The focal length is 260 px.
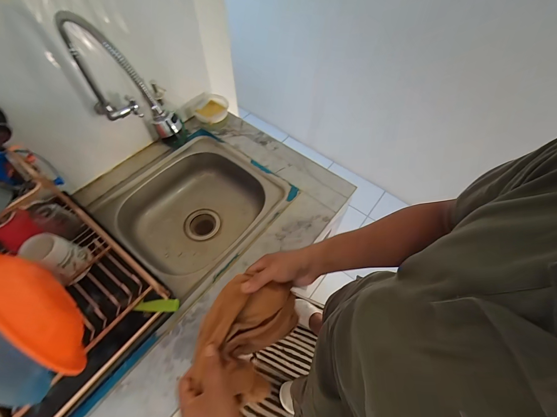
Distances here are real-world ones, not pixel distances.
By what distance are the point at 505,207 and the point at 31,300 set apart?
547mm

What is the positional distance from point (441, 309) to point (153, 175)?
77.8 centimetres

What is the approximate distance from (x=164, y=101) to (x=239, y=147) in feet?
0.788

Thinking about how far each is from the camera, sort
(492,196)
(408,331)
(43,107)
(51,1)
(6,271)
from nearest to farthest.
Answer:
(408,331) < (492,196) < (6,271) < (51,1) < (43,107)

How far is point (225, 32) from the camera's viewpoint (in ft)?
2.270

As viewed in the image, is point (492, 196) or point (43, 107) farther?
point (43, 107)

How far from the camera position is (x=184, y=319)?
542mm

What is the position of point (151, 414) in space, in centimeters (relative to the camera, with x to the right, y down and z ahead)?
(-22.5, 36.3, 46.1)

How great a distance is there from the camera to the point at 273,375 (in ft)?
3.846

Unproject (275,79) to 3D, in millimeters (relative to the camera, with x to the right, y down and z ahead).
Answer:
(-7, -268, 541)

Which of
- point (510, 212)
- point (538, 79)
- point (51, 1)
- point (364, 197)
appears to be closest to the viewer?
point (510, 212)

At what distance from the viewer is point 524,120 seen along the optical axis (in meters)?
0.700

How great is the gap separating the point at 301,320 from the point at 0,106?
123.9 cm

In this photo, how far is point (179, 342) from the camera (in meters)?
0.515

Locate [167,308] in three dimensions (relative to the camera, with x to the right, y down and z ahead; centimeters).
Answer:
(-20.4, 18.2, 47.7)

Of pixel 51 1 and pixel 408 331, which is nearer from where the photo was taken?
pixel 408 331

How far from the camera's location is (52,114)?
54.9 centimetres

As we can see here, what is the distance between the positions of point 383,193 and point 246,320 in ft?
4.567

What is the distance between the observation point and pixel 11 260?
1.254 feet

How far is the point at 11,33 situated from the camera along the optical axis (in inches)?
17.13

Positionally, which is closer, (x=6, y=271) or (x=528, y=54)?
(x=6, y=271)

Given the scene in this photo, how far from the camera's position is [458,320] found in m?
0.209

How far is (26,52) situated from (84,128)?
7.04 inches
